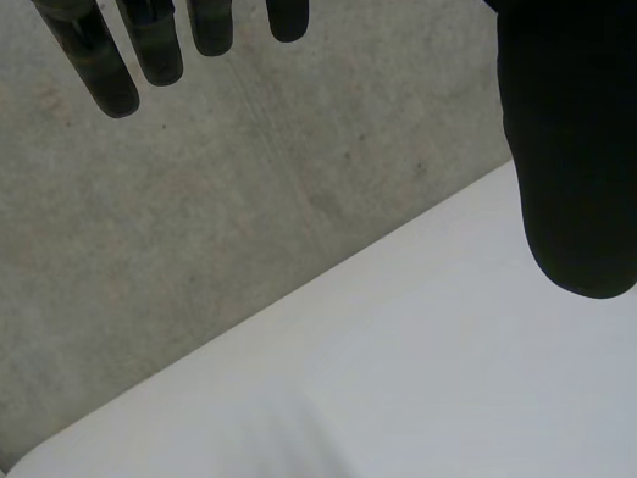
The spot at (217, 209) is at a depth of 715 mm.
A straight line from the spot at (332, 70) to the spot at (159, 215) would be 344 mm long.
The camera is separated from the spot at (159, 215) by 686 mm.
The spot at (198, 344) lies at roughly 742 mm from the camera.
The distance between the camera and the spot at (332, 70) comes out to 735 mm.
From where the picture was taken, the spot at (414, 362) is about 497 mm away.
Looking through the camera, the spot at (150, 115) is about 654 mm away.
